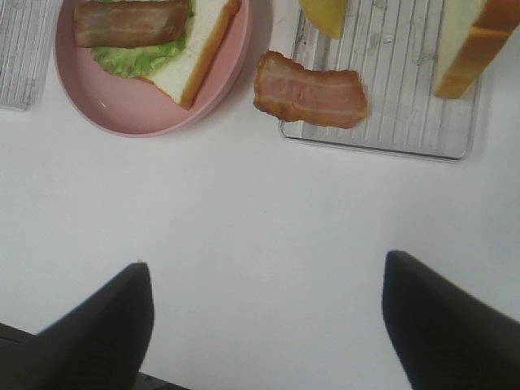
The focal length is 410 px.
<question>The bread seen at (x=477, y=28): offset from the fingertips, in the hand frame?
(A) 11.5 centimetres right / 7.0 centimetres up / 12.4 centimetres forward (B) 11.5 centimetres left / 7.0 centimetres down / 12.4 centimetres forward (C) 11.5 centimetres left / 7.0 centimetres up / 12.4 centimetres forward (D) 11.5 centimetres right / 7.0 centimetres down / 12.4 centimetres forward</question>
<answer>A</answer>
